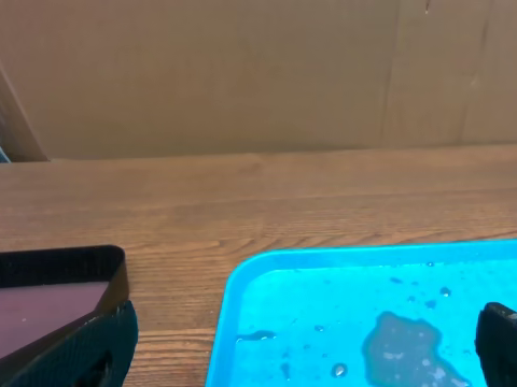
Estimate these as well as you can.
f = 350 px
- Where does the light blue plate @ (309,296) sit laterally compared with the fingertips?
- 3 millimetres to the right
- Along the approach vector, what's the offset from the TCP to the light blue plate?
- 174 millimetres
